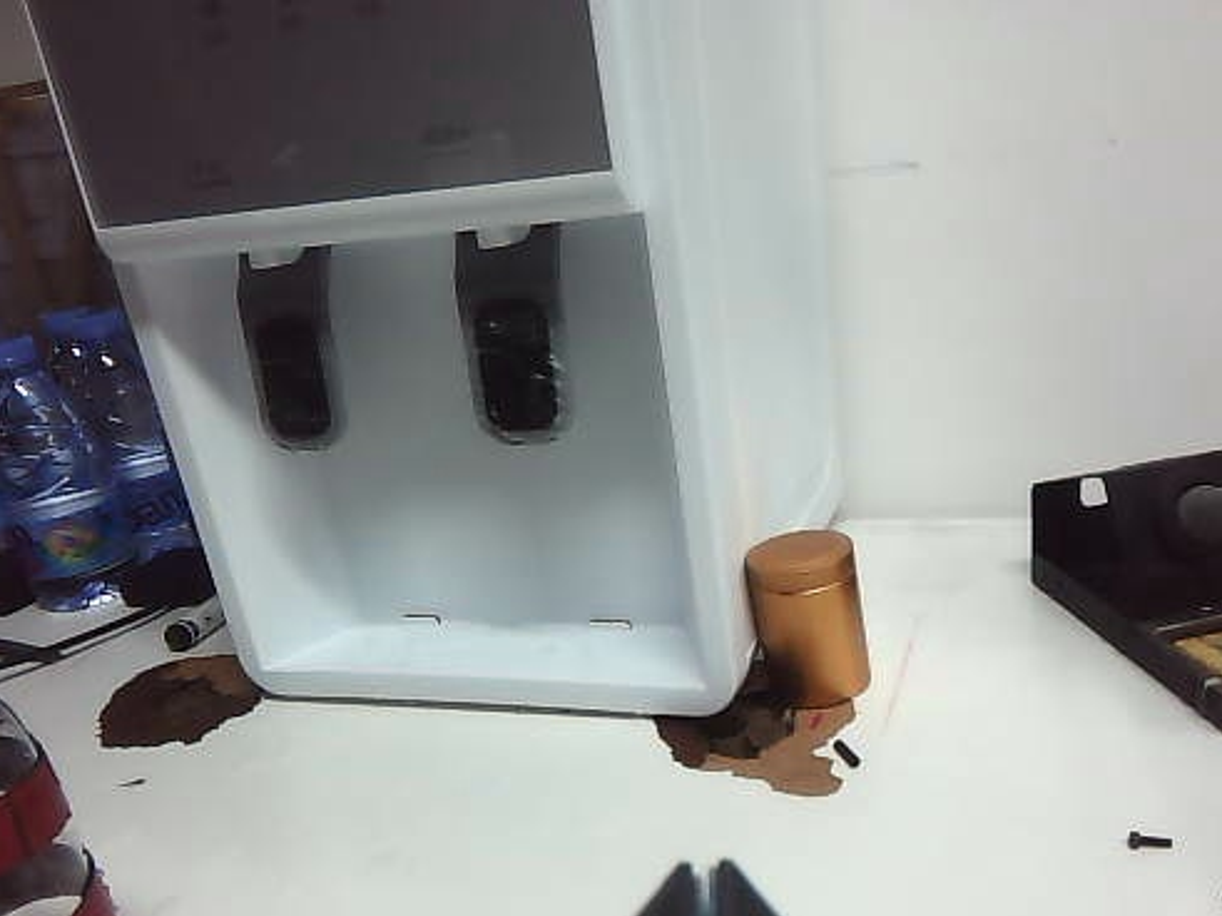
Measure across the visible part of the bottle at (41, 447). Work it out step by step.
True size: about 16.4 cm
Opposite edges: (6, 342), (93, 604)
Size in pixels = sqrt((93 - 6)^2 + (604 - 342)^2) = 276 px
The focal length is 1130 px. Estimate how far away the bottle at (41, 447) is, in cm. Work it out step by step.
Depth = focal length * true size / size in pixels = 1130 * 16.4 / 276 = 67.1 cm
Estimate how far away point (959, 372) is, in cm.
63.0
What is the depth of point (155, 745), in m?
0.53
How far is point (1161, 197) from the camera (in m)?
0.56
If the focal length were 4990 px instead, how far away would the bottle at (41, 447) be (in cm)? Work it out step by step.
Depth = focal length * true size / size in pixels = 4990 * 16.4 / 276 = 296.5 cm
